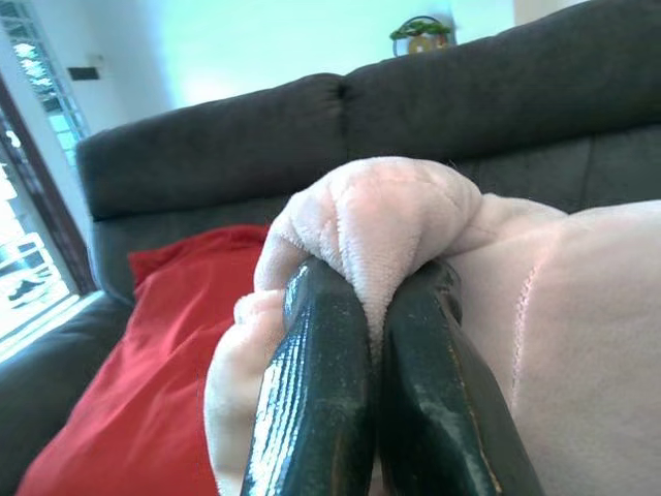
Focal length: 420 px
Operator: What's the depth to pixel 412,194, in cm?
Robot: That's 8.6 cm.
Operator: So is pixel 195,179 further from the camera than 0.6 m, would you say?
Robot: Yes.
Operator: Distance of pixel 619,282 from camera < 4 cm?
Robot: No.
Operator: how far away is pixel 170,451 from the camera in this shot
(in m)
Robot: Approximately 0.501 m.
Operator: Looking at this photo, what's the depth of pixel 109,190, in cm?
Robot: Roughly 95.2 cm.
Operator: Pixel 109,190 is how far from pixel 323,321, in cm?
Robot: It's about 103.3 cm.
